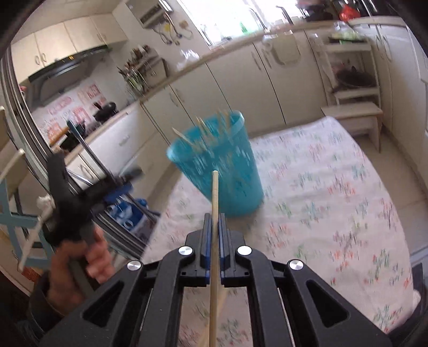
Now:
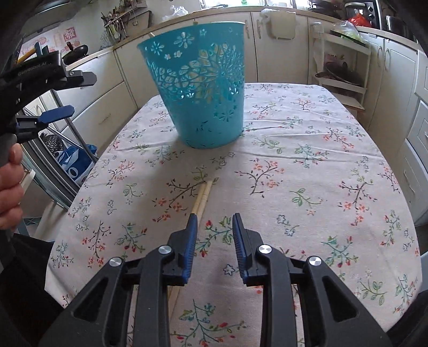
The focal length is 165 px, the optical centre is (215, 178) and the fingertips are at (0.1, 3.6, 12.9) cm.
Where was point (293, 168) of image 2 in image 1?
[298, 228]
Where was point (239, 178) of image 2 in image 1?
[258, 242]
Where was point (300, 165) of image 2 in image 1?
[304, 225]
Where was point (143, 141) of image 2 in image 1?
[189, 211]
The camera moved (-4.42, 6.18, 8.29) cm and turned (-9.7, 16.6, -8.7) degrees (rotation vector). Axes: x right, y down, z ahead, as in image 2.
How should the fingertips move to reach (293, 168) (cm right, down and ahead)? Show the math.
Same point in image 1: (298, 228)
Lens distortion: too large to triangulate
Estimated depth ≈ 17.8 cm
Right of the camera ≈ 9.2 cm
Down from the camera ≈ -1.2 cm
Offset = (right, down, depth) - fingertips = (9.2, -1.2, 17.8) - (0.1, 3.6, 12.9) = (9.1, -4.8, 4.9) cm
If I closed now, would that point be between the fingertips? no
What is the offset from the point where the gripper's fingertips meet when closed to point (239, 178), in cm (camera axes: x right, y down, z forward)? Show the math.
Same point in image 1: (258, 242)
Lens distortion: too large to triangulate
Estimated depth ≈ 18.1 cm
Right of the camera = (x - centre x) · depth / focal length = (239 - 215) · 18.1 / 165 = 2.6 cm
Down from the camera = (y - centre y) · depth / focal length = (178 - 178) · 18.1 / 165 = 0.0 cm
Offset = (right, down, depth) - fingertips = (2.6, 0.0, 18.1) - (0.1, 3.6, 12.9) = (2.5, -3.6, 5.2) cm
If I closed now, would that point be between the fingertips? no
